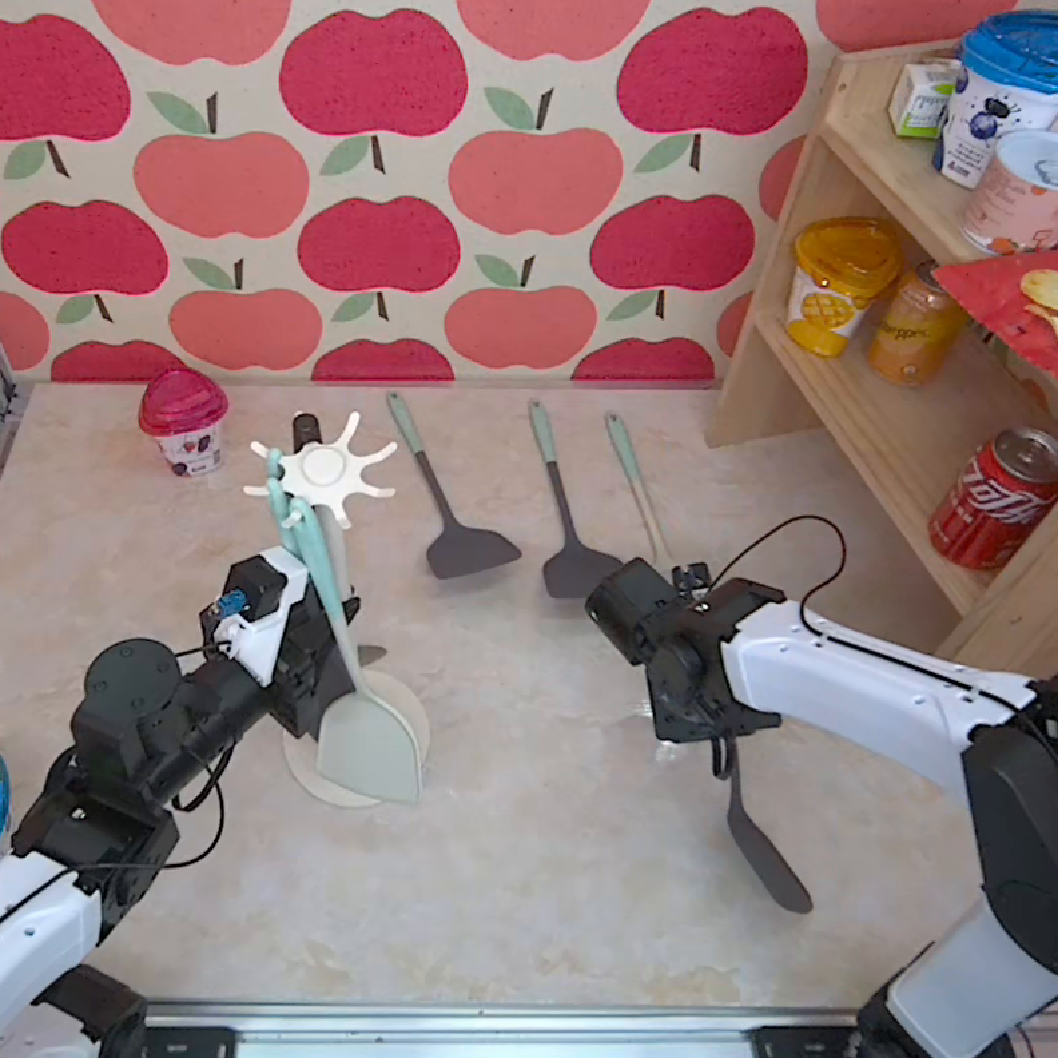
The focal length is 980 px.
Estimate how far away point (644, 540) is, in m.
1.08
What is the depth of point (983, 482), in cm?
74.0
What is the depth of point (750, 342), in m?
1.04
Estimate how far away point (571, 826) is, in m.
0.89
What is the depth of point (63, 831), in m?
0.60
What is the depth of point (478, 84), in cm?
98.0
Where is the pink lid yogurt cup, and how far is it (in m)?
(181, 410), 1.072 m
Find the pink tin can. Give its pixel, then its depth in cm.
(1030, 193), 68.1 cm
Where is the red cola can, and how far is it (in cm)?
(993, 505), 73.9 cm
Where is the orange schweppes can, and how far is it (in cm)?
(914, 331), 88.4 cm
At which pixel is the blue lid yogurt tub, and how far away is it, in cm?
(1017, 72), 70.6 cm
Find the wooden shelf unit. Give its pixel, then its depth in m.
(848, 349), 0.963 m
